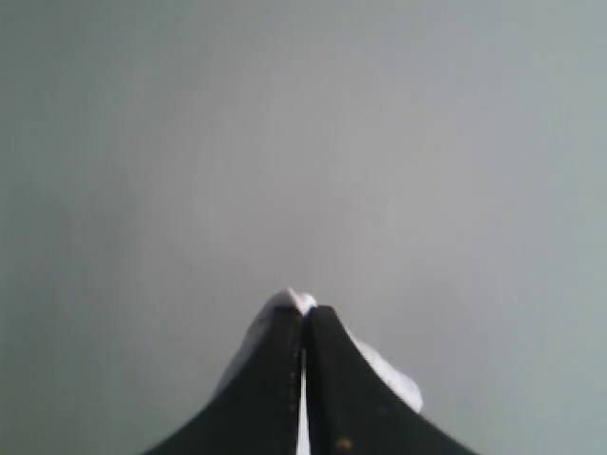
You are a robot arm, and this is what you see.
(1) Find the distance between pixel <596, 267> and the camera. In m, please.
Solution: It's 0.452 m away.
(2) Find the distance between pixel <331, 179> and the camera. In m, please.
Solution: It's 0.478 m away.
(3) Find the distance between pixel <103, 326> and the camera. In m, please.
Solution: It's 0.506 m away.
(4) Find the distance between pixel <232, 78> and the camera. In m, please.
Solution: It's 0.486 m away.
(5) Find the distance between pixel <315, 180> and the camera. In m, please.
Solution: It's 0.480 m away.
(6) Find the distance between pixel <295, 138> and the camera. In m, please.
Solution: It's 0.481 m away.
